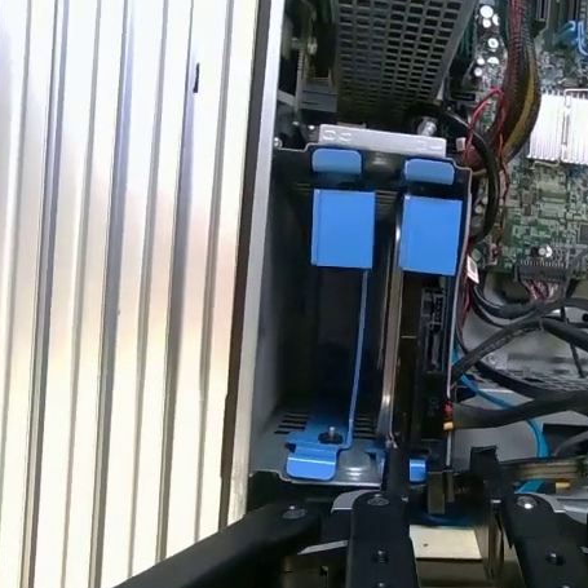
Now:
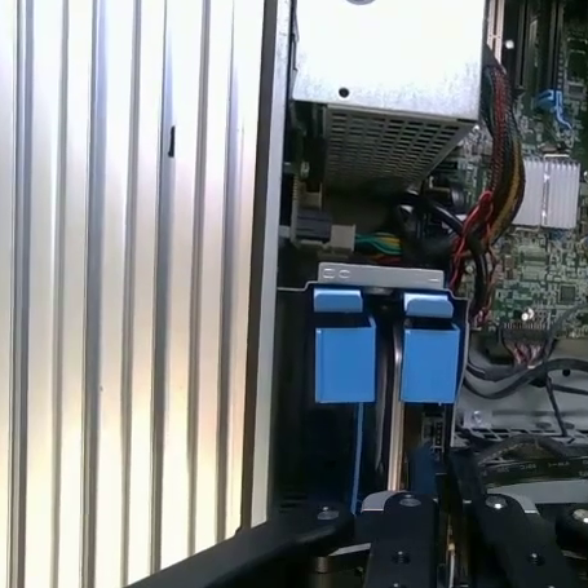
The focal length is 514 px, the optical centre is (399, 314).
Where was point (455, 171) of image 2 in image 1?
[473, 101]
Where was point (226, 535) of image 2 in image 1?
[234, 467]
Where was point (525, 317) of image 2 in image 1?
[542, 252]
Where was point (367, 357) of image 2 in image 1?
[365, 223]
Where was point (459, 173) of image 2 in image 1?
[477, 106]
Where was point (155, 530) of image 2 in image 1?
[165, 456]
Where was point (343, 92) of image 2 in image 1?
out of view
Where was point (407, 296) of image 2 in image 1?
[408, 162]
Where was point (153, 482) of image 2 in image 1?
[164, 408]
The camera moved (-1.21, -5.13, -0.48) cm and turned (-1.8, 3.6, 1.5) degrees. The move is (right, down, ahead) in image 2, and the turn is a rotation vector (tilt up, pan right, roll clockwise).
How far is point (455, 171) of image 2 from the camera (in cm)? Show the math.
Same point in image 1: (473, 101)
Lens distortion: small
Corrected for the turn = (473, 101) rotated by (1.8, -3.6, -1.5) degrees = (435, 82)
Parallax in y = 82 - 171 = -89 px
Pixels from centre = 82 - 314 = -232 px
Depth = (focal length * move down - pixels from centre * move ahead) / parallax = (514 * (-5.13) - (-232) * (-0.48)) / (-89) = (-2636.82 - 111.36) / (-89) = -2748.18 / (-89) = 30.9 cm
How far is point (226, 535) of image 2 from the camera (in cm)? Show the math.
Same point in image 1: (234, 467)
Lens distortion: small
Corrected for the turn = (234, 467) rotated by (1.8, -3.6, -1.5) degrees = (203, 457)
Parallax in y = 457 - 535 = -78 px
Pixels from centre = 457 - 314 = 143 px
Depth = (focal length * move down - pixels from centre * move ahead) / parallax = (514 * (-5.13) - 143 * (-0.48)) / (-78) = (-2636.82 - (-68.64)) / (-78) = -2568.18 / (-78) = 32.9 cm
